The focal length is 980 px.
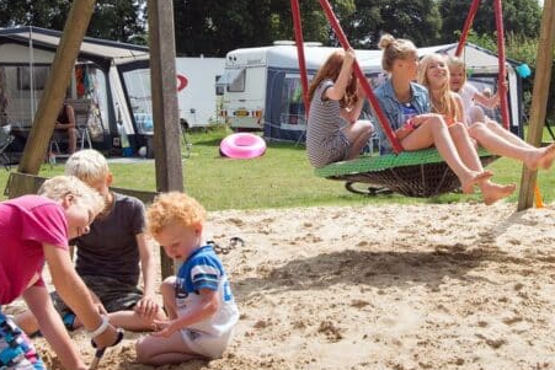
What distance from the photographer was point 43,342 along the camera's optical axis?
15.7 ft

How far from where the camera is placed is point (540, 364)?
13.3 feet

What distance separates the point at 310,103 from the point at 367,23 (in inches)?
2113

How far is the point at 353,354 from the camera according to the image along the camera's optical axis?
4.25 m

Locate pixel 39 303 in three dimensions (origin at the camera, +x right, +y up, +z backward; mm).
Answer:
(-882, -436, -3890)

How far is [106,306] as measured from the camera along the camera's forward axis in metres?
4.98

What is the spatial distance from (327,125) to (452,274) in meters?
1.25

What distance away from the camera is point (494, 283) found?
216 inches

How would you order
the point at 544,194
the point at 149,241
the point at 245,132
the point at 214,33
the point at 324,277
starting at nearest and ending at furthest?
the point at 149,241 < the point at 324,277 < the point at 544,194 < the point at 245,132 < the point at 214,33

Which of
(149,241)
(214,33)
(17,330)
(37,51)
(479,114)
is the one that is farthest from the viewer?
(214,33)

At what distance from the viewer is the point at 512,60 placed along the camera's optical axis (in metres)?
21.9

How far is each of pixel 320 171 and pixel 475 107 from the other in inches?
58.7

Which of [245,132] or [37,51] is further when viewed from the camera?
[245,132]

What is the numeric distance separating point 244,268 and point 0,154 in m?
12.3

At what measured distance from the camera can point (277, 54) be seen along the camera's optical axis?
74.5 ft

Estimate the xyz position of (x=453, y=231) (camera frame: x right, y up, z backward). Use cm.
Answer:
(135, -36, -753)

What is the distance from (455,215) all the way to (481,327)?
12.9 ft

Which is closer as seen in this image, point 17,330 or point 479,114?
point 17,330

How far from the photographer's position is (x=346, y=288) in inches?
214

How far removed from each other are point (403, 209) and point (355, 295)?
387 cm

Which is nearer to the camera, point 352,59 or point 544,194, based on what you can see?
point 352,59

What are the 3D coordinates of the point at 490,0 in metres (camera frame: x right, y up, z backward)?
(12.72, 11.03, -57.36)

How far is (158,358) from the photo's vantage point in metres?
4.16
